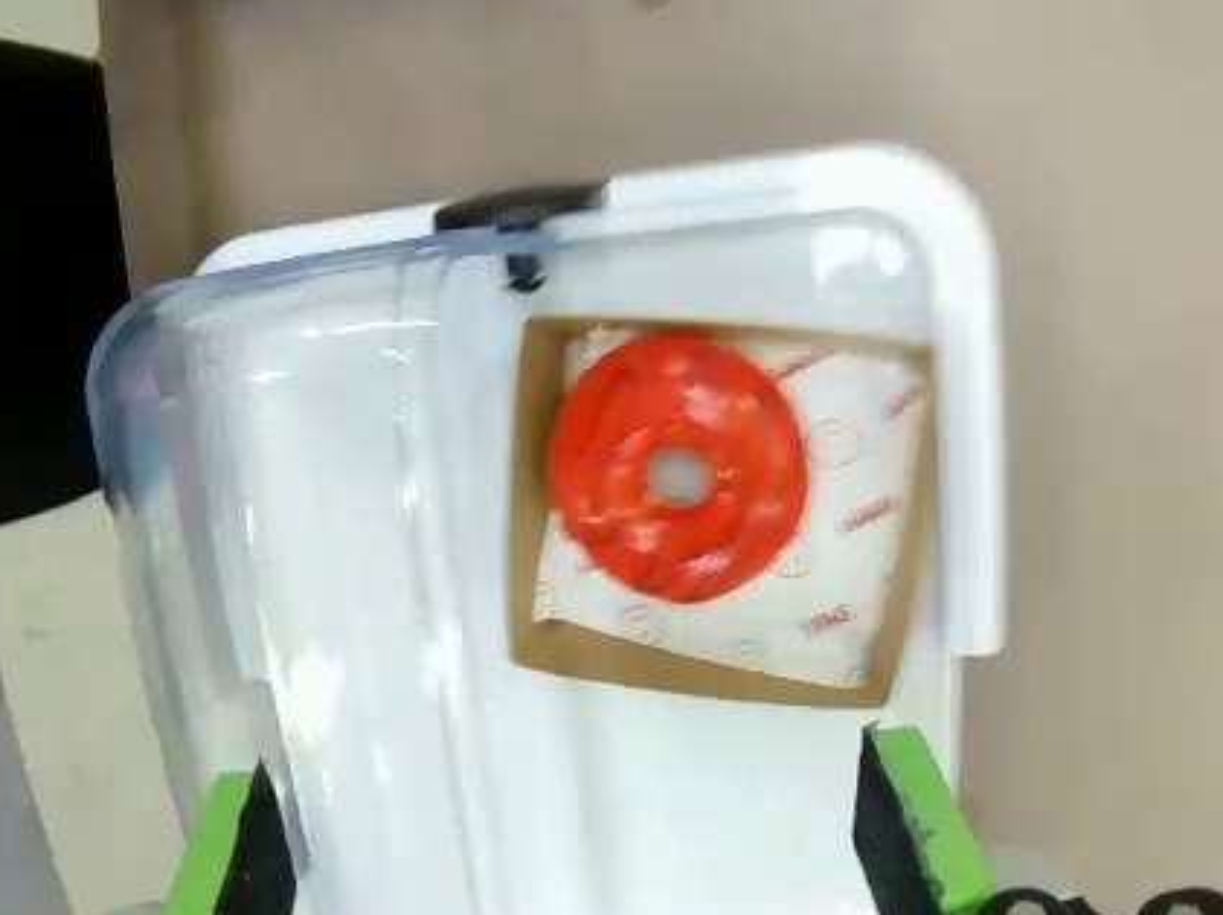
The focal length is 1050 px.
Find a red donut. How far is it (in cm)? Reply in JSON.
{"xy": [678, 393], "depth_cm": 34.7}
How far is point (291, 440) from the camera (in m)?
0.420
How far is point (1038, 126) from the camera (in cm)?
33.0
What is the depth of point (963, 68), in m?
0.332
